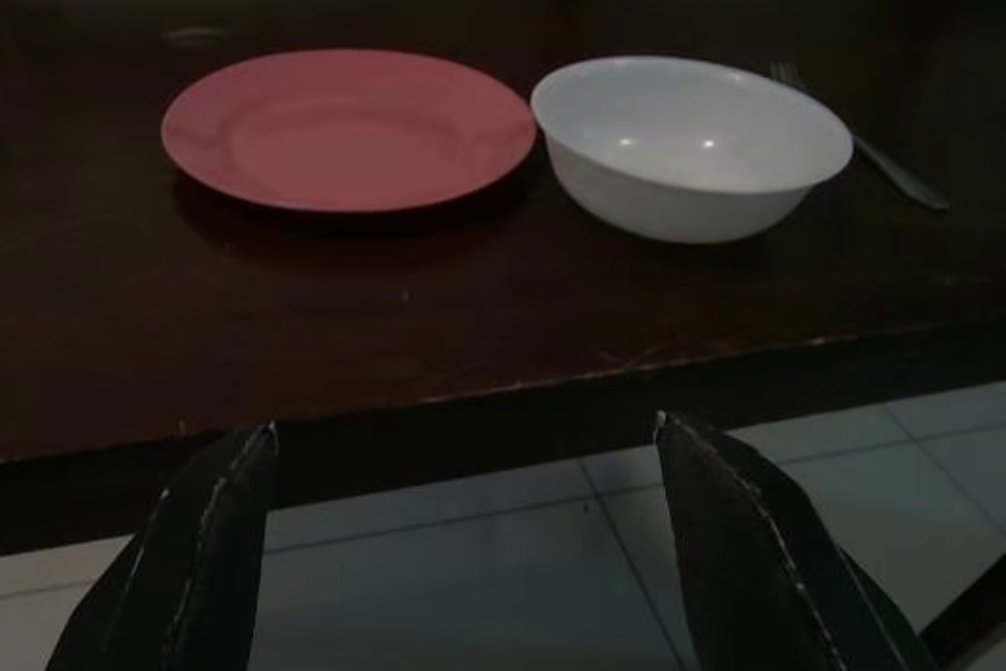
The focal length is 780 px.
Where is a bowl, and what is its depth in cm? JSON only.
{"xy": [676, 150], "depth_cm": 41.1}
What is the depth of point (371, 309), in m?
0.312
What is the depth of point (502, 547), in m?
1.037
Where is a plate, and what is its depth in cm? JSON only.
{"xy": [311, 131], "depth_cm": 43.1}
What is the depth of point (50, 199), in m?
0.368
